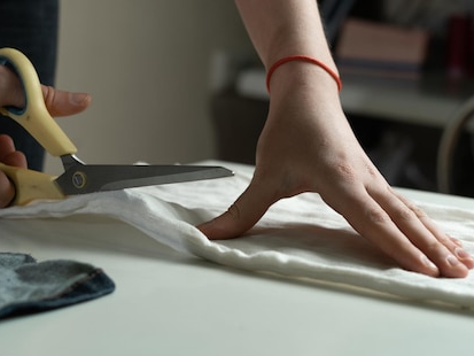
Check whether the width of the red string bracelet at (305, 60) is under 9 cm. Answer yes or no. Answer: Yes.
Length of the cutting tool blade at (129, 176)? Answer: Estimated 13.2 cm.
